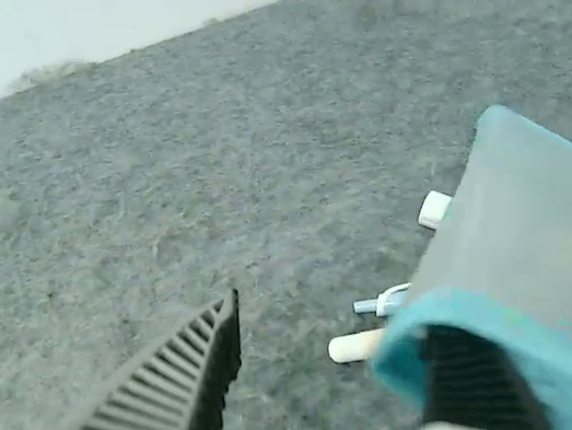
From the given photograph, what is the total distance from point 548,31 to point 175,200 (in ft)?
1.054

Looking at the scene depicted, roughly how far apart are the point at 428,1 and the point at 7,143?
376 mm

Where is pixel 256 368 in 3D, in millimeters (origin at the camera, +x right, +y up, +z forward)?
(-14, -71, 228)

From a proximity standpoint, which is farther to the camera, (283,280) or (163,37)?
(163,37)

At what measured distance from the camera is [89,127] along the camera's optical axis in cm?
38.1

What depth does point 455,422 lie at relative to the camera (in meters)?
0.079

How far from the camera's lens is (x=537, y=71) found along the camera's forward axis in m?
0.359

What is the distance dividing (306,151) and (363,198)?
0.059m

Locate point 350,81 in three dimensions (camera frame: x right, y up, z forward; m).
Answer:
(0.050, 0.103, 0.381)

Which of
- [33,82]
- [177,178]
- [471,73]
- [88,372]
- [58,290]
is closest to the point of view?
[88,372]

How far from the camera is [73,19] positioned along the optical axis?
1.368ft

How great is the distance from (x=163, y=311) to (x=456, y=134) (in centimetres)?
21.4

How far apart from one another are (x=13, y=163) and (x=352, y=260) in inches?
10.21

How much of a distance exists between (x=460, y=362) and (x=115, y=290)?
214mm

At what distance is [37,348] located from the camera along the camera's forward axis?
0.251 metres

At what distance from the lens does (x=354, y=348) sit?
22.4 centimetres

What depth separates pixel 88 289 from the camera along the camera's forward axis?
0.273m

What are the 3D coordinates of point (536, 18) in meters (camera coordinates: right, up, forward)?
(0.208, 0.163, 0.411)

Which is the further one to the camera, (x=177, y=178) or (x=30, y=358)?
(x=177, y=178)

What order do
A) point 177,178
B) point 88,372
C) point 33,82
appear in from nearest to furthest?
point 88,372 < point 177,178 < point 33,82

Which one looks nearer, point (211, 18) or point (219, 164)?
point (219, 164)

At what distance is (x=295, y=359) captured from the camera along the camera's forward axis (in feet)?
0.751

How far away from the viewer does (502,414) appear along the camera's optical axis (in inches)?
3.20
